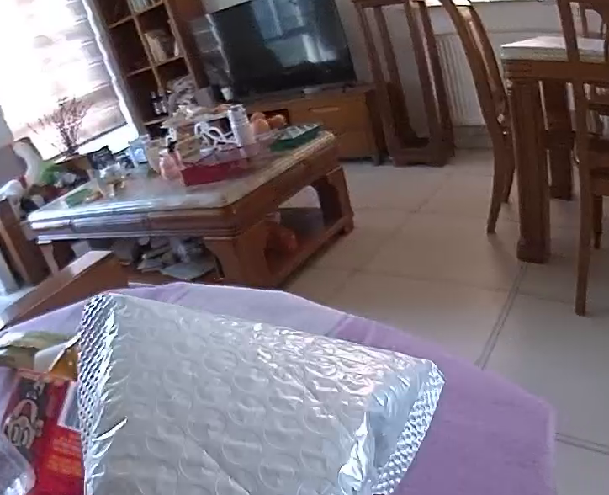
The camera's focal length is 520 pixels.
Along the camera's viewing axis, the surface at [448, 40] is 3.12 meters out.
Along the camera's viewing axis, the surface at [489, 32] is 3.06 meters out.
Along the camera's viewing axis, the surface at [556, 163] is 2.31 meters out.
